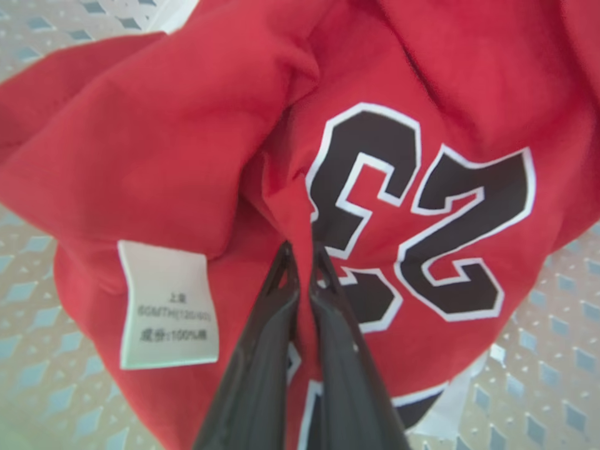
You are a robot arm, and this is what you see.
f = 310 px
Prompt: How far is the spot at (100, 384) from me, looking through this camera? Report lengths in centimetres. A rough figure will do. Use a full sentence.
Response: The distance from the camera to the spot at (100, 384) comes out to 12 centimetres.

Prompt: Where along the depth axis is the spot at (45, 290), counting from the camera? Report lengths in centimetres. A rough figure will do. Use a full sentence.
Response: The spot at (45, 290) is at a depth of 12 centimetres.

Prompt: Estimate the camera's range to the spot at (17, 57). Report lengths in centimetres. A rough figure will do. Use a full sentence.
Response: Along the camera's viewing axis, the spot at (17, 57) is 11 centimetres out.

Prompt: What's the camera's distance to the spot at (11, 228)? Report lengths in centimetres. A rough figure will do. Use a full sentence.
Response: Along the camera's viewing axis, the spot at (11, 228) is 12 centimetres out.

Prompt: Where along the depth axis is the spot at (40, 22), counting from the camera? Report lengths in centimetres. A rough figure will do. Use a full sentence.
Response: The depth of the spot at (40, 22) is 11 centimetres.

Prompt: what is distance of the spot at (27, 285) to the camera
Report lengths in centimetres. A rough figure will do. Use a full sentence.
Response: Looking through the camera, the spot at (27, 285) is about 11 centimetres away.

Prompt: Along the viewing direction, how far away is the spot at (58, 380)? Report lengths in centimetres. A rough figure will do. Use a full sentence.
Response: The camera is separated from the spot at (58, 380) by 11 centimetres.

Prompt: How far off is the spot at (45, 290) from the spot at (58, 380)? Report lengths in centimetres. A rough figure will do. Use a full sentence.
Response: A straight line from the spot at (58, 380) to the spot at (45, 290) would be 4 centimetres long.

